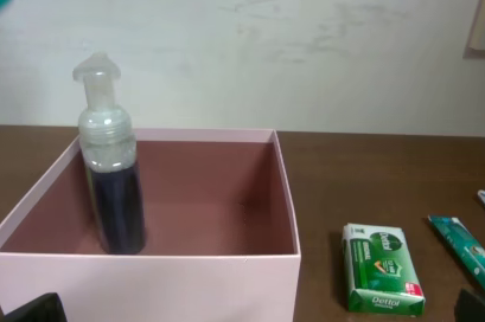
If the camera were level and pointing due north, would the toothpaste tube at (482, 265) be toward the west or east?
east
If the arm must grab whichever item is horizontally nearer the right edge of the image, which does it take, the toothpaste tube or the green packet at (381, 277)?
the toothpaste tube
